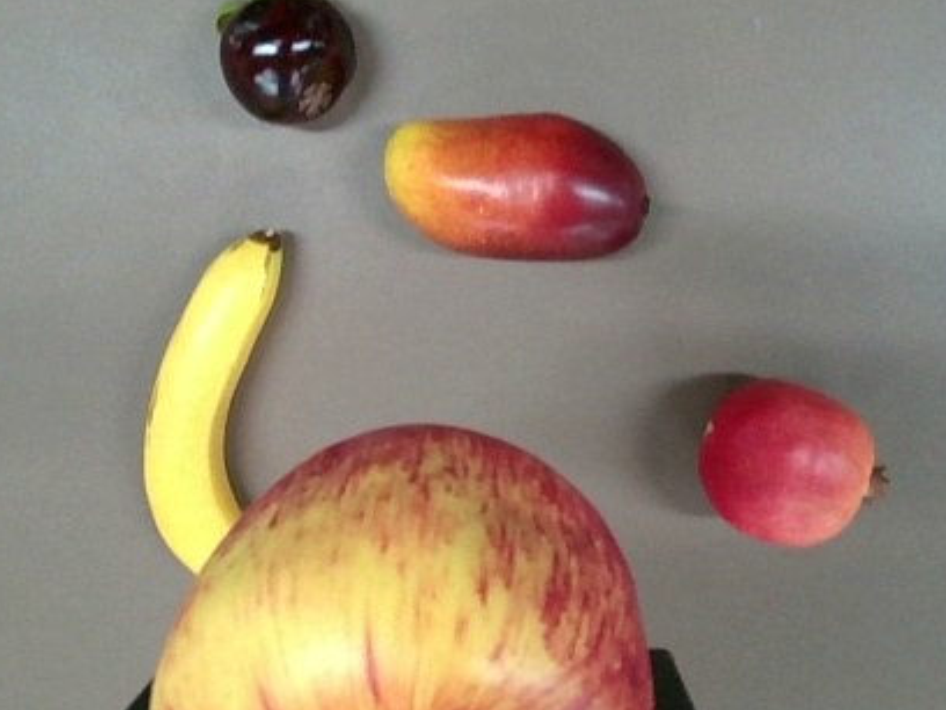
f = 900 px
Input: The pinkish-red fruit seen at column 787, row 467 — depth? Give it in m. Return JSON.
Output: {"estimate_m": 0.396}
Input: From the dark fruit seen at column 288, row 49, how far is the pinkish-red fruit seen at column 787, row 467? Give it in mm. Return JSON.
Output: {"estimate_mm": 285}
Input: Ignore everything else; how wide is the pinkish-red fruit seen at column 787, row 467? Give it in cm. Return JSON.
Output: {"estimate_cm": 7.6}
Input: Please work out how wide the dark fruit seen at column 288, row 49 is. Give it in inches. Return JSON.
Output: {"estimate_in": 2.4}
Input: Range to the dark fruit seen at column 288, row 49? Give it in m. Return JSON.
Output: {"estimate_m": 0.390}
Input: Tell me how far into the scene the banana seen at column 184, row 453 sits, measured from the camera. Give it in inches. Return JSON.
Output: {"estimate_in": 17.4}
